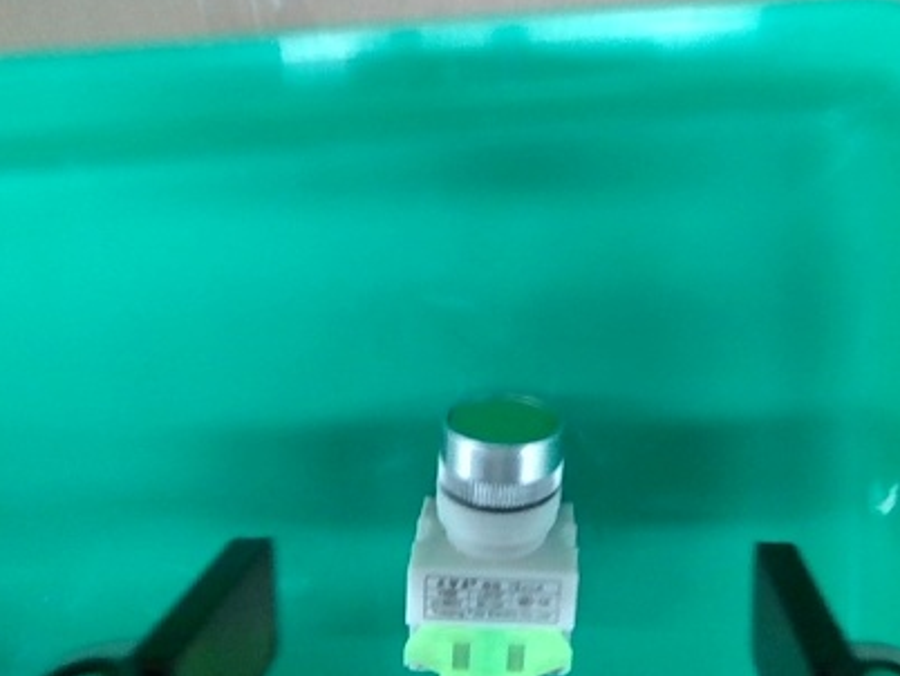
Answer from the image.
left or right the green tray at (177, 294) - Left.
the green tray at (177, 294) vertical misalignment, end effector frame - Up: 1.8 in.
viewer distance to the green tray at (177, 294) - 7.6 in.
